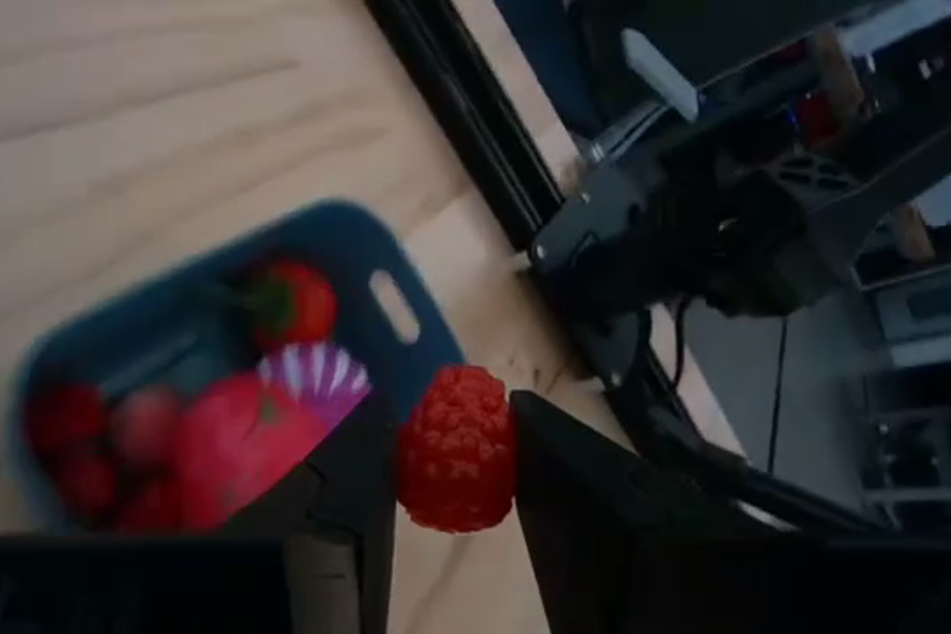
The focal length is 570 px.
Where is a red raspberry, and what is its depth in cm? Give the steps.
Position in the image: (453, 448)
Edges: (456, 367), (456, 532)
Apparent size = 532 - 367 = 165 px
Actual size ≈ 2.8 cm
Depth = focal length * actual size / apparent size = 570 * 2.8 / 165 = 9.7 cm
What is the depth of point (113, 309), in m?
0.158
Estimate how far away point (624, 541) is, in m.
0.061
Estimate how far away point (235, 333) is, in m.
0.236
